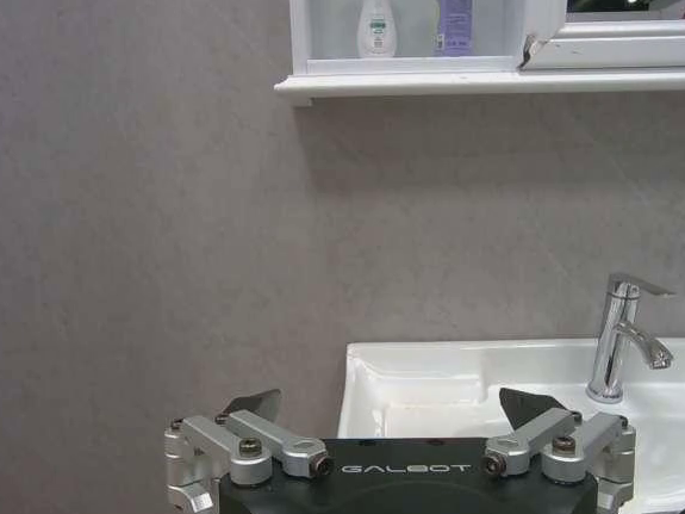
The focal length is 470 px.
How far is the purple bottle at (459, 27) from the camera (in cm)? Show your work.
Actual size: about 4.2 cm
Edge pixels: (437, 27), (472, 27)
Apparent size = 472 - 437 = 35 px
Distance = focal length * actual size / apparent size = 470 * 4.2 / 35 = 56.4 cm
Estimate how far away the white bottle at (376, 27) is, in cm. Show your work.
Actual size: about 4.4 cm
Edge pixels: (359, 27), (394, 27)
Apparent size = 394 - 359 = 35 px
Distance = focal length * actual size / apparent size = 470 * 4.4 / 35 = 59.1 cm
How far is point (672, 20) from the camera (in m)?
0.553
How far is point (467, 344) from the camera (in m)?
0.759
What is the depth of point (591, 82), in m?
0.560
